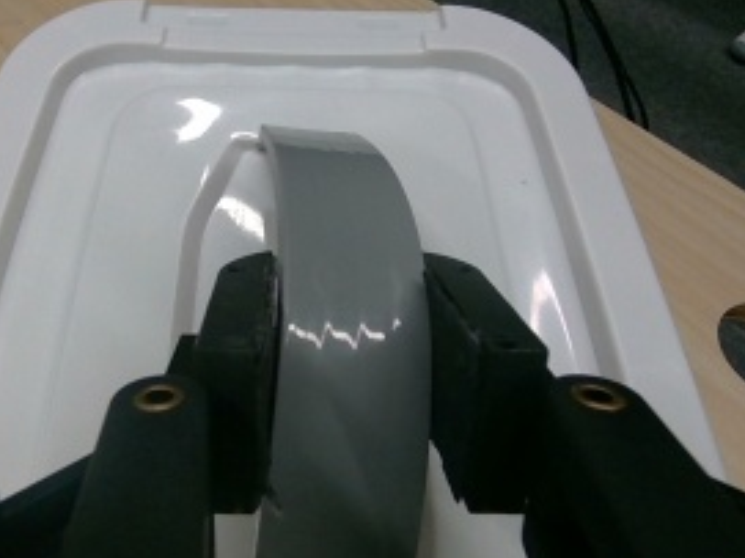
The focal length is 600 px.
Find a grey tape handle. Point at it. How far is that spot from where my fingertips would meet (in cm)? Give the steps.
Where the fingertips would meet: at (340, 295), depth ≈ 11.2 cm
Grey tape handle: at (347, 471), depth ≈ 8.3 cm
Ahead = object depth - fingertip depth = 8.3 - 11.2 = -2.9 cm
Right of the fingertips ≈ -0.1 cm
Down from the fingertips ≈ 2.3 cm
Total distance = sqrt(ahead^2 + right^2 + down^2) = sqrt((-2.9)^2 + (-0.1)^2 + 2.3^2) = 3.7 cm
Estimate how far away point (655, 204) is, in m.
0.322
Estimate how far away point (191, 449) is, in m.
0.062
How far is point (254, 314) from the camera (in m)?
0.084
